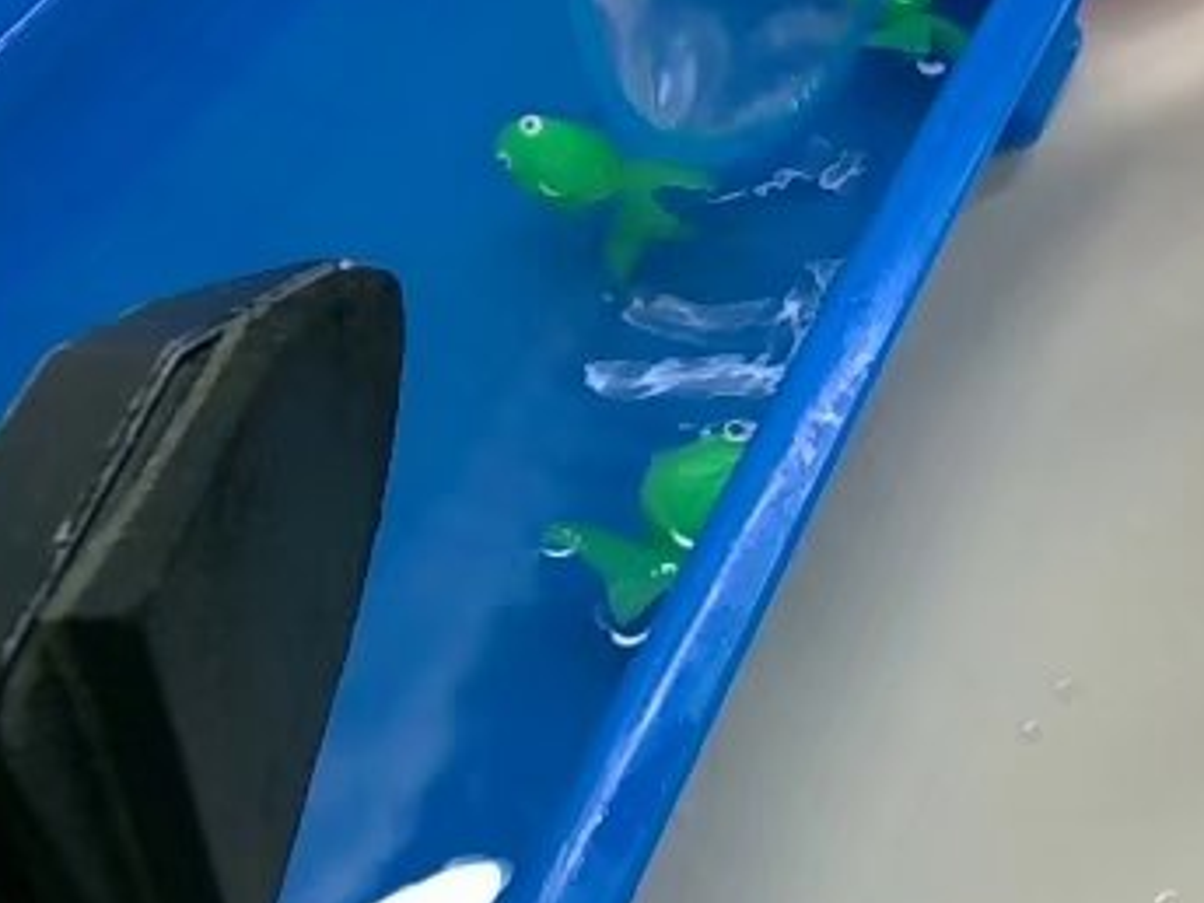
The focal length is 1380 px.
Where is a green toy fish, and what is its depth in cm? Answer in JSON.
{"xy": [561, 162], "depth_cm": 23.9}
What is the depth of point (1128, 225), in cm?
28.6
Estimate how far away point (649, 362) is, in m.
0.235
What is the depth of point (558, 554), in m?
0.216
